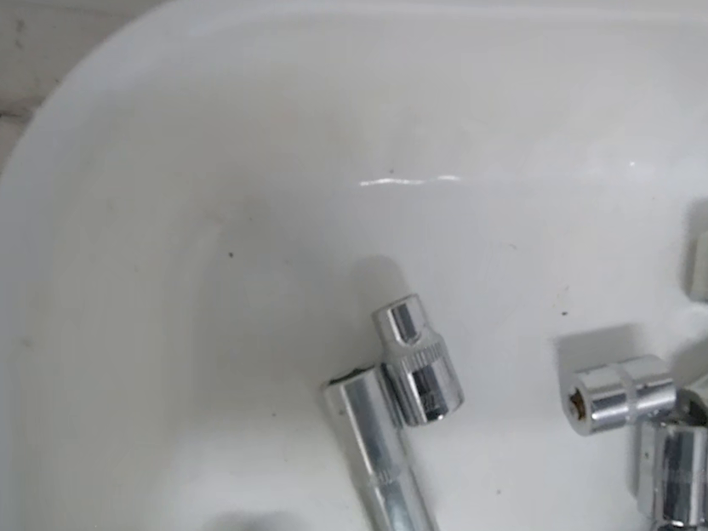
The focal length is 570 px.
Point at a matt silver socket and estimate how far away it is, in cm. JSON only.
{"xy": [426, 388], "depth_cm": 14.3}
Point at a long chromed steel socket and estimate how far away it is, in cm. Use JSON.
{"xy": [358, 402], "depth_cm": 14.2}
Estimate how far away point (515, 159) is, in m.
0.152
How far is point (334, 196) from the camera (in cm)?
14.8
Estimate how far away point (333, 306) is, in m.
0.149
